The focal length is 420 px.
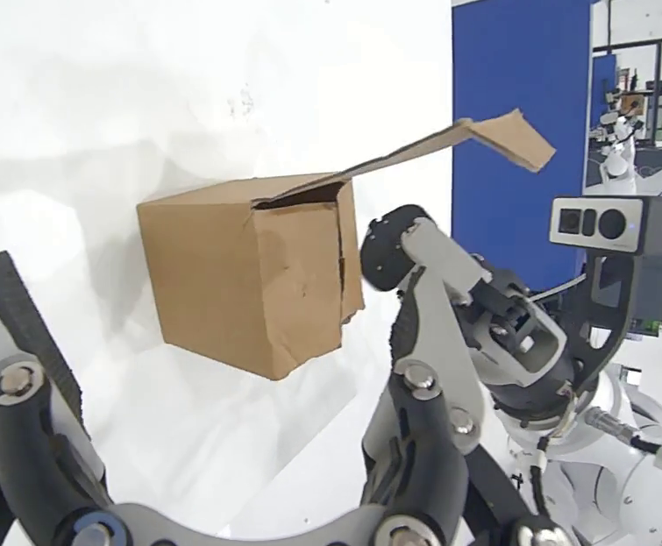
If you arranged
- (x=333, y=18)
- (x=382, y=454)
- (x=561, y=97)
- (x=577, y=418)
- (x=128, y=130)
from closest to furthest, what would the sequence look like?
(x=382, y=454), (x=128, y=130), (x=577, y=418), (x=333, y=18), (x=561, y=97)

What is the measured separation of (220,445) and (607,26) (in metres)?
7.719

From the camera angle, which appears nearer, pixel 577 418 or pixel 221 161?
pixel 221 161

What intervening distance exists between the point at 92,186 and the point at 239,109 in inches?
4.49

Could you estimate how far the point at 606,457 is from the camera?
29.4cm

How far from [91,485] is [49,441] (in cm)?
1.1

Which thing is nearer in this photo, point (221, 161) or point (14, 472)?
point (14, 472)

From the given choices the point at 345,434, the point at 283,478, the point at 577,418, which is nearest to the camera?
the point at 577,418

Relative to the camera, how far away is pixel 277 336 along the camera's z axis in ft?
0.598

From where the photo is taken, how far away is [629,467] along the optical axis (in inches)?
11.56

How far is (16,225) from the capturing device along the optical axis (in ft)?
0.498

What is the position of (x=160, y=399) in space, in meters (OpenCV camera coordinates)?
(-0.097, 0.073, 0.228)

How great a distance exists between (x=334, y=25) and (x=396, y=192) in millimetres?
187

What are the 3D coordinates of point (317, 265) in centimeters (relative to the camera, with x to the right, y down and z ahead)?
(-0.6, -0.3, 19.8)

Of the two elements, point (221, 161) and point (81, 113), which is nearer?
point (81, 113)

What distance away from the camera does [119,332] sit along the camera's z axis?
200 millimetres

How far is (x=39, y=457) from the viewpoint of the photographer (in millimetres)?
58

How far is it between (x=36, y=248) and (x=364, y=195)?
30.2 cm

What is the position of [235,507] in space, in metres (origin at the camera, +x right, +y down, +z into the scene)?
(-0.068, 0.172, 0.297)

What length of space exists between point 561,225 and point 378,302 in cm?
19.5

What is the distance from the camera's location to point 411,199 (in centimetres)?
50.8

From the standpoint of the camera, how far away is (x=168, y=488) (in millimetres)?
240

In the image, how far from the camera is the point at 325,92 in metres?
0.337
